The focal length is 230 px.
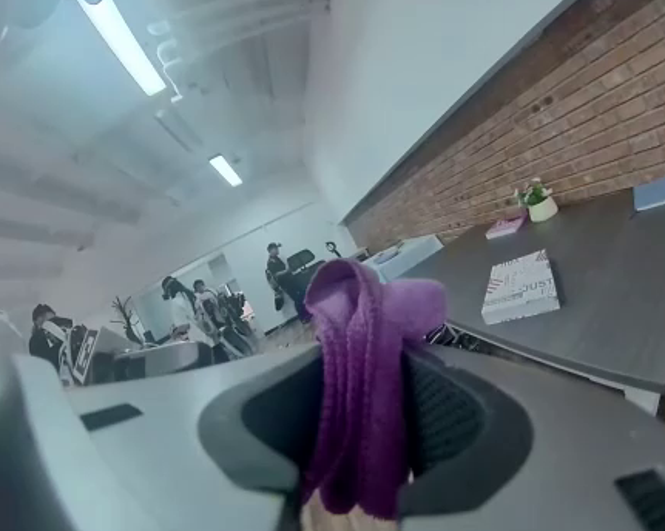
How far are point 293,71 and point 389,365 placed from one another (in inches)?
121.35

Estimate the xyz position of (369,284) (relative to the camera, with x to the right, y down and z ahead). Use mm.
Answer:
(16, 9, 103)

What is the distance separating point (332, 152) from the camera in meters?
2.852

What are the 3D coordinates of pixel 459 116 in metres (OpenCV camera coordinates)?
(0.681, -0.805, 0.993)

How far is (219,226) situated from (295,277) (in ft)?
9.089

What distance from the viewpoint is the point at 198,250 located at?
15.306ft

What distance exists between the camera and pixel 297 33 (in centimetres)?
159.1

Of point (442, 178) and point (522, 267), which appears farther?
point (442, 178)

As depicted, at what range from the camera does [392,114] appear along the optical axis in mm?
1334

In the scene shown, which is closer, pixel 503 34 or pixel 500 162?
pixel 503 34

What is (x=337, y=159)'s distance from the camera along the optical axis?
2.851 metres

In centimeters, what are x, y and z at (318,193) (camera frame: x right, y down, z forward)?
(-31.1, -148.5, 471.6)

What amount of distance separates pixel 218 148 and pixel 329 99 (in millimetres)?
1893

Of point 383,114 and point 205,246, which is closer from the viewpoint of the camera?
point 383,114

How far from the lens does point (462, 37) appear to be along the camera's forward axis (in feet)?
1.934

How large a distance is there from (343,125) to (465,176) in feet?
4.859

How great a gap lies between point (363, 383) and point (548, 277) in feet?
1.891

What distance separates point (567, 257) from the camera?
17.93 inches

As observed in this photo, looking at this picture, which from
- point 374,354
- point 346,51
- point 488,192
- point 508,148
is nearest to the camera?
point 374,354

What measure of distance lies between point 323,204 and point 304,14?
3581 millimetres

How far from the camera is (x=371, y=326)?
94 mm

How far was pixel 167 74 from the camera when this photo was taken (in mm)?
1253

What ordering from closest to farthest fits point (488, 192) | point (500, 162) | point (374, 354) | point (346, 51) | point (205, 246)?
point (374, 354) → point (500, 162) → point (488, 192) → point (346, 51) → point (205, 246)
